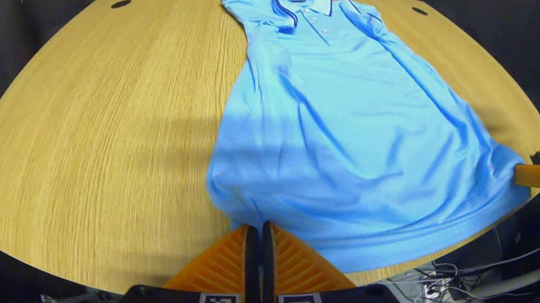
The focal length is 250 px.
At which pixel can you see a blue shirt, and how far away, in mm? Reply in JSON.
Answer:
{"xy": [349, 143], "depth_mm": 231}

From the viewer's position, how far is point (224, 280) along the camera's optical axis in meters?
0.09

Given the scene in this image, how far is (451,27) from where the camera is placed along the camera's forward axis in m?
0.48

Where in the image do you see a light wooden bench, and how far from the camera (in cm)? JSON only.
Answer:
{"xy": [90, 134], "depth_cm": 21.7}

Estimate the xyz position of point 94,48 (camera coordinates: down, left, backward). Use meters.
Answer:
(-0.194, 0.306, -0.306)

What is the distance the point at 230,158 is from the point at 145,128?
0.327ft

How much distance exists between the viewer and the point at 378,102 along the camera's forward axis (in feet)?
0.88

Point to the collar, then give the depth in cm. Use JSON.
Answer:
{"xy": [304, 2], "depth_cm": 42.7}

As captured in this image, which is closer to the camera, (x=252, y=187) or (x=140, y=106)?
(x=252, y=187)

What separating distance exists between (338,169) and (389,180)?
5.2 centimetres

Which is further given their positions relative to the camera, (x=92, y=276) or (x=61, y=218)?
(x=61, y=218)

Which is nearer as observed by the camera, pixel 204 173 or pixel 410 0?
pixel 204 173

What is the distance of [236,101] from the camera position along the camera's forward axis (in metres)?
0.25

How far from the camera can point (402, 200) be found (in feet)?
0.65

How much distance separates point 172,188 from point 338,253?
151 mm

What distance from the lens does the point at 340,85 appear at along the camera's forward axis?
0.28 metres

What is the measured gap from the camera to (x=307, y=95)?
0.25m

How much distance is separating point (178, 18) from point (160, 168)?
341mm

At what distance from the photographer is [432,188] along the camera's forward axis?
8.08 inches

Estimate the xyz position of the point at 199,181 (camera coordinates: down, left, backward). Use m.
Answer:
(0.030, 0.060, -0.204)
